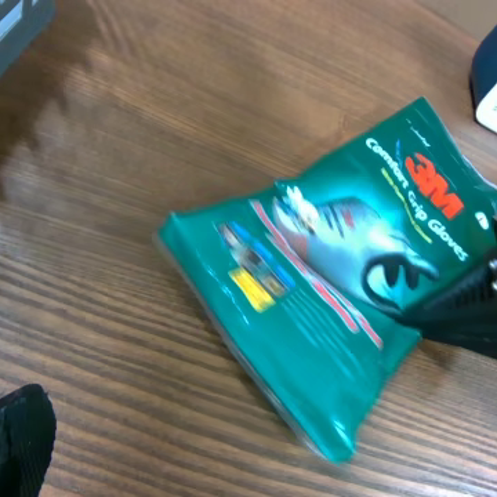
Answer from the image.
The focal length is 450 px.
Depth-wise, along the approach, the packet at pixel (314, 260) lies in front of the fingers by 6.2 inches.
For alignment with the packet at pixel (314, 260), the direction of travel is right.
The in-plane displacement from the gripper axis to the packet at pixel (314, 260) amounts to 0.7 inches to the right and 1.8 inches down.
